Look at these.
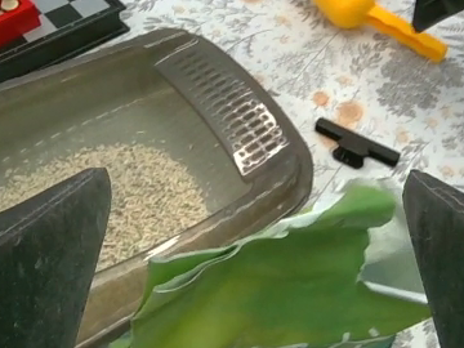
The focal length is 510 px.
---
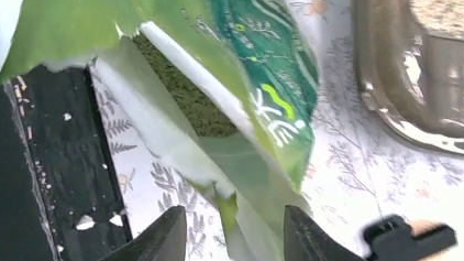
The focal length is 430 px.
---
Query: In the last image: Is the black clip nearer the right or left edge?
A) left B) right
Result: B
